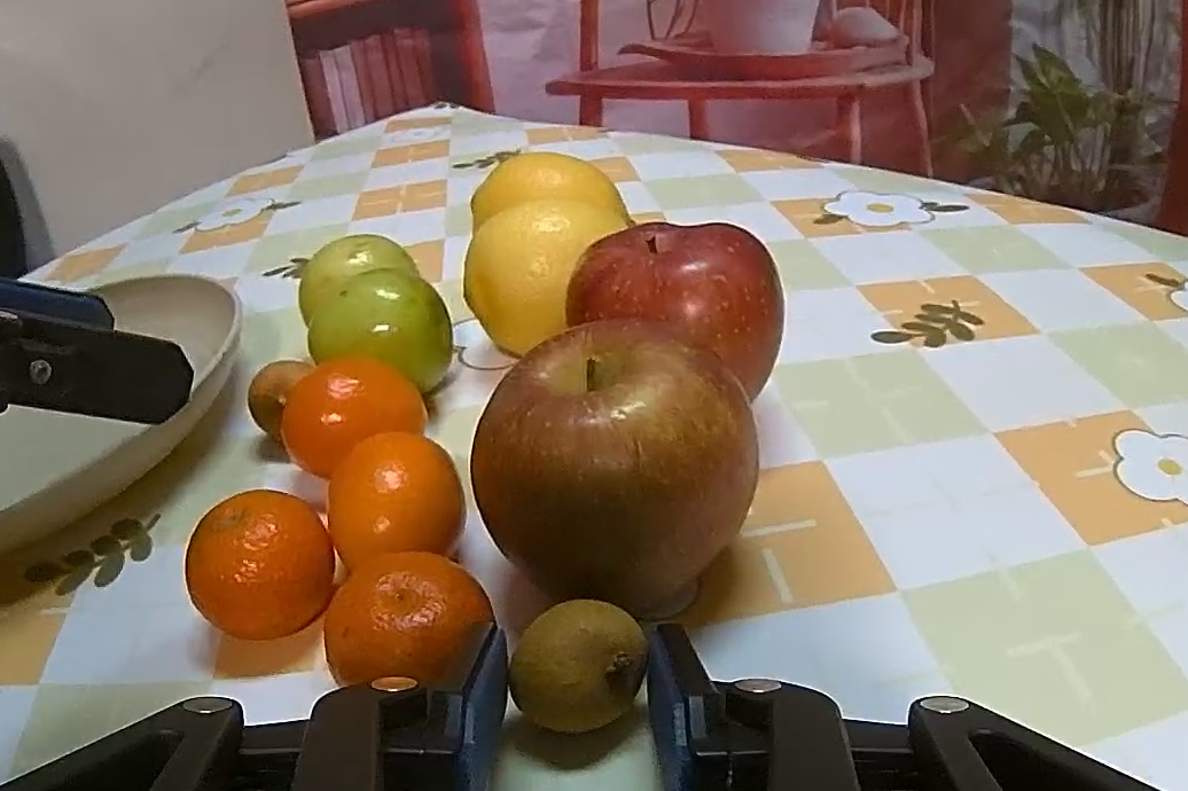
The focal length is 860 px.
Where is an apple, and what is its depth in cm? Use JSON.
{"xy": [612, 456], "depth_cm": 16.6}
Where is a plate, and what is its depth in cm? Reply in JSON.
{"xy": [20, 471], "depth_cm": 28.0}
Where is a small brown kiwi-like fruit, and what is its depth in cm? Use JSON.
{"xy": [580, 658], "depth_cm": 14.6}
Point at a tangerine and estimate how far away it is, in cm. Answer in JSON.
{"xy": [262, 560], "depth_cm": 19.2}
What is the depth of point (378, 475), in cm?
20.3
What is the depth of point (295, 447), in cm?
24.5
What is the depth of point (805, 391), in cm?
27.0
